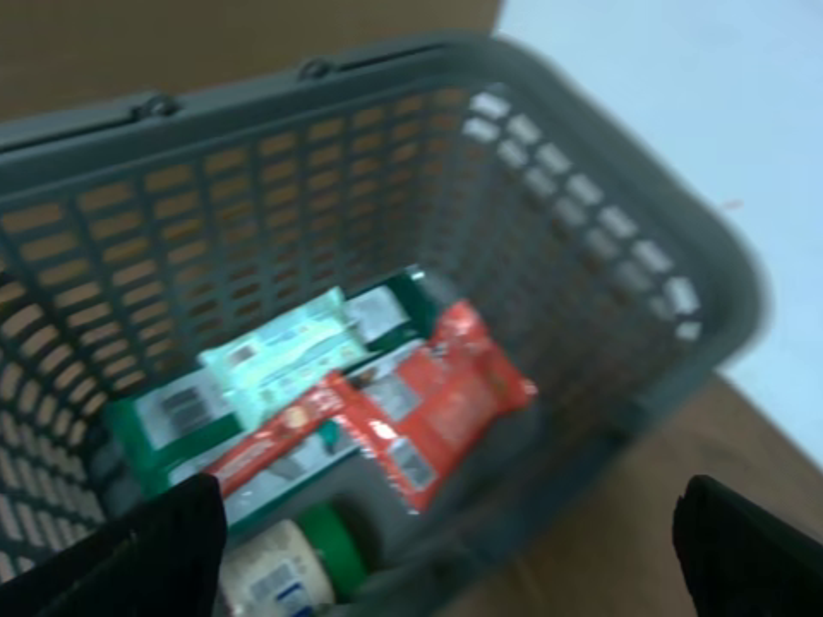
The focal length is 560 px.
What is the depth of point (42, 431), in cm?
36.6
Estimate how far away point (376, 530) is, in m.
0.440
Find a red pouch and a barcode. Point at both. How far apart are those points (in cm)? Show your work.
Red pouch: at (417, 417), depth ≈ 47.1 cm
Barcode: at (410, 461), depth ≈ 45.5 cm
Gap across the image ≈ 3.4 cm
Depth gap = 47.1 − 45.5 = 1.6 cm
Straight-line distance = √(gap across the image² + depth gap²) = √(3.4² + 1.6²) = 3.8 cm
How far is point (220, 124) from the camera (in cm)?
32.6
